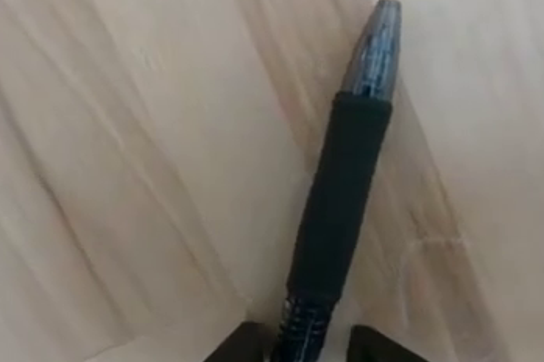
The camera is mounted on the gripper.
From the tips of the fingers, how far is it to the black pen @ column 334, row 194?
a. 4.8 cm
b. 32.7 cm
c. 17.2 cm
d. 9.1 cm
a
